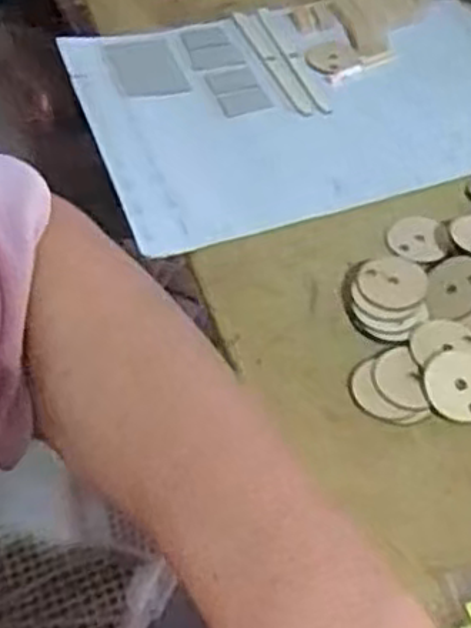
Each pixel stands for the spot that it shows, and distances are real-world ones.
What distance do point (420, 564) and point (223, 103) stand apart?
1.084ft

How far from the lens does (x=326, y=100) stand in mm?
581

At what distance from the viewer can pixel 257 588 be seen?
0.27 m

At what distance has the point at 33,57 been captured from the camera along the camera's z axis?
1877mm

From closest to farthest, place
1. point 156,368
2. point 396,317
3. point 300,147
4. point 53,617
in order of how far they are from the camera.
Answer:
point 156,368
point 396,317
point 300,147
point 53,617

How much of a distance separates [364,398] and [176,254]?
0.457ft

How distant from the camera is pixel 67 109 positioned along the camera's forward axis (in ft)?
6.16

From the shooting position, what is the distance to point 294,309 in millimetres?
464

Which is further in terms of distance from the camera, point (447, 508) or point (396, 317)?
point (396, 317)

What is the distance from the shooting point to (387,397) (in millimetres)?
420

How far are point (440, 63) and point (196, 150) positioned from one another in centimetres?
18.2

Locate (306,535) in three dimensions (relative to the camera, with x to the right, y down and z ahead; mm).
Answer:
(22, 68, 278)

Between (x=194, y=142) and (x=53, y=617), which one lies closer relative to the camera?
(x=194, y=142)

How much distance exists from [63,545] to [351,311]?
86.0 cm

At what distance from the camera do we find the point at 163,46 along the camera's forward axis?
613 millimetres

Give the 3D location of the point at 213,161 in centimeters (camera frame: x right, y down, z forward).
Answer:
(-1.3, -9.1, 54.3)

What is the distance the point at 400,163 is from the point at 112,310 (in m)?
0.26

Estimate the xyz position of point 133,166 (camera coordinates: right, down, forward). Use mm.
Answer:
(-60, -88, 542)

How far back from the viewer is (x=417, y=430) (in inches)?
16.23

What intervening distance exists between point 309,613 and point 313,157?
33.4cm

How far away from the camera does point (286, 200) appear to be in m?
0.52

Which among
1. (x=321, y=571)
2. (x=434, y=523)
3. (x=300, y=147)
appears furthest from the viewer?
(x=300, y=147)

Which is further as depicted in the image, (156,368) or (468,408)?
(468,408)
